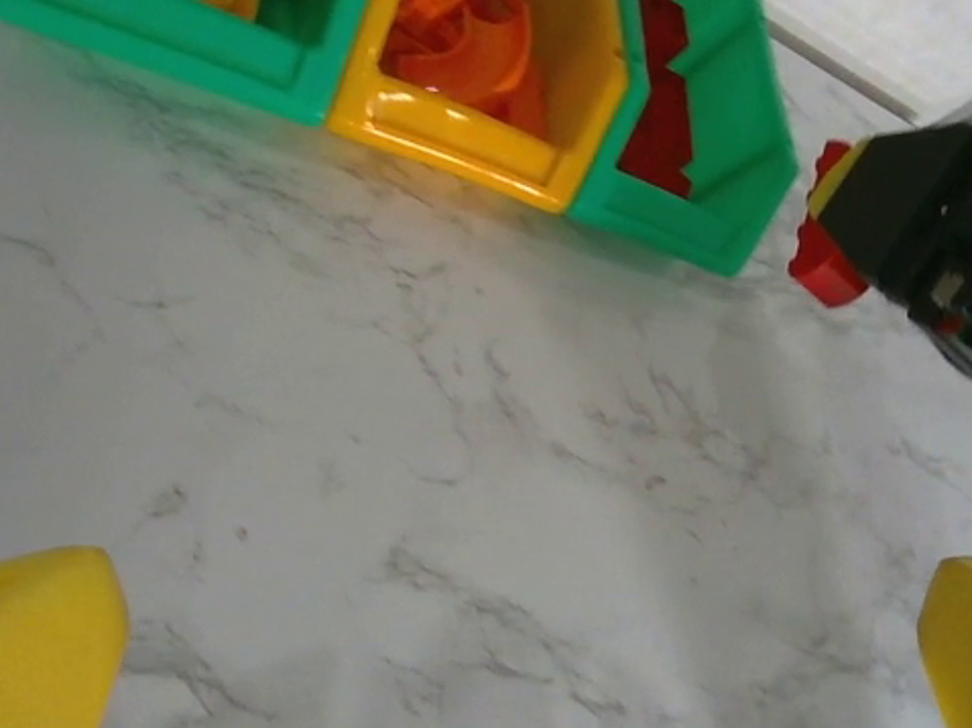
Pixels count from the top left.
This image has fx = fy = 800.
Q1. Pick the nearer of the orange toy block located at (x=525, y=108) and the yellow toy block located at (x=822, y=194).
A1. yellow toy block

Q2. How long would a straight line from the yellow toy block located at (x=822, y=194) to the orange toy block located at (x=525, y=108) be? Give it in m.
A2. 0.153

